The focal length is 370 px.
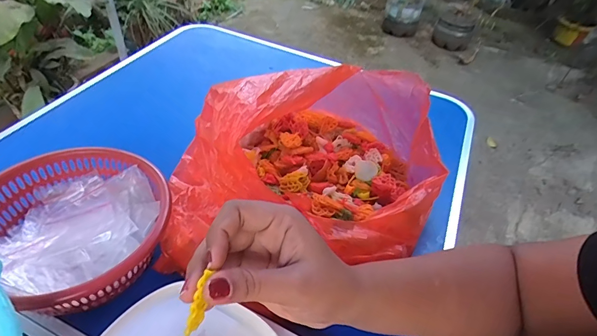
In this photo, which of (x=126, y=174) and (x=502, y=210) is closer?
(x=126, y=174)

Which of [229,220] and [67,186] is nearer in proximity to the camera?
[229,220]

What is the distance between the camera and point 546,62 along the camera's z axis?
2070 mm

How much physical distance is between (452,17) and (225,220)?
7.227ft

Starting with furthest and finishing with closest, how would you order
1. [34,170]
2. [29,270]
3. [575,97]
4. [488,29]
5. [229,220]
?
[488,29], [575,97], [34,170], [29,270], [229,220]

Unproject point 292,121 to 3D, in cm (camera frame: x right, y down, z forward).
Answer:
(-0.8, -6.6, 52.1)

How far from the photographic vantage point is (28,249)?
337 mm

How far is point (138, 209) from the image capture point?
15.66 inches

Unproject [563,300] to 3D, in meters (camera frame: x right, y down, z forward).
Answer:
(0.205, 0.102, 0.284)

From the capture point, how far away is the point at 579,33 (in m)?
2.007

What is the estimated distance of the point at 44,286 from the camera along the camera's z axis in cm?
32.4

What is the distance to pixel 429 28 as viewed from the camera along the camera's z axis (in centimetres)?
226.6

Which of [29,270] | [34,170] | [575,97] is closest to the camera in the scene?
[29,270]

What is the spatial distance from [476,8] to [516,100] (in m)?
0.595

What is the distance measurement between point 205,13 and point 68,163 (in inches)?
79.62

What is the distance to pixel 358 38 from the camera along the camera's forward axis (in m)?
2.325

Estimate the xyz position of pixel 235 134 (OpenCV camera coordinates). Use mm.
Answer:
(-57, -30, 331)

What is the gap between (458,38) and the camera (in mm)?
2137

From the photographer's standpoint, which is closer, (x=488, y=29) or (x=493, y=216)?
(x=493, y=216)

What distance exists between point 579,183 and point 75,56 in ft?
6.433

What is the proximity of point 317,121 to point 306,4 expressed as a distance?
7.712 feet

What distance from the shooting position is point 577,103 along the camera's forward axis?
1805mm

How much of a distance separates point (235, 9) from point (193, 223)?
7.480 feet
